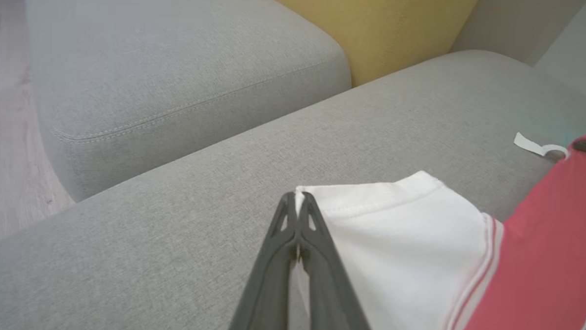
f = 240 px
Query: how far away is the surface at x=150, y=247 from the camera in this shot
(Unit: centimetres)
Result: 18.1 centimetres
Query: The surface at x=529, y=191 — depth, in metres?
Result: 0.231 metres
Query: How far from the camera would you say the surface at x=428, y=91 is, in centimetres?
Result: 36.0 centimetres
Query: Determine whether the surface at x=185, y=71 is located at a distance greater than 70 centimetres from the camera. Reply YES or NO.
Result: NO
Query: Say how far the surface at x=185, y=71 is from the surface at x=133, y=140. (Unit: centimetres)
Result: 13.1 centimetres
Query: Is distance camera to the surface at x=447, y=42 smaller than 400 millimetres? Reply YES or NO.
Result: NO
